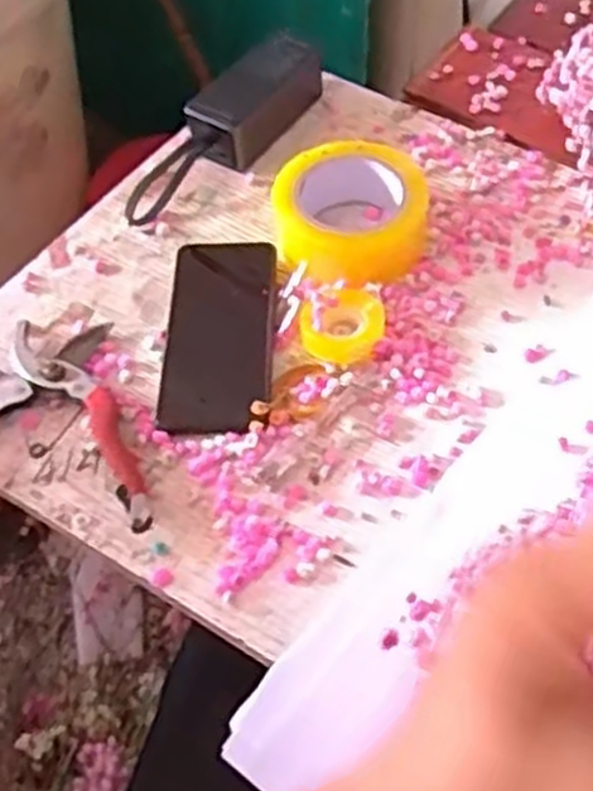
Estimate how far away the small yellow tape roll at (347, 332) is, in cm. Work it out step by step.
Edge pixels: (298, 327), (385, 327)
Physical size ~ 6.2 cm
Apparent size = 385 - 298 = 87 px
Focal length ~ 920 px
Distance = focal length * physical size / apparent size = 920 * 6.2 / 87 = 65.6 cm
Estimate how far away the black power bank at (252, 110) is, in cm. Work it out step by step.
Edge pixels: (203, 156), (313, 46)
Physical size ~ 13.1 cm
Apparent size = sqrt((313 - 203)**2 + (156 - 46)**2) = 156 px
Distance = focal length * physical size / apparent size = 920 * 13.1 / 156 = 77.3 cm
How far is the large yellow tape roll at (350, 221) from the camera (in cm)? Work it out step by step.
Edge pixels: (271, 212), (429, 212)
Physical size ~ 12.1 cm
Apparent size = 429 - 271 = 158 px
Distance = focal length * physical size / apparent size = 920 * 12.1 / 158 = 70.5 cm
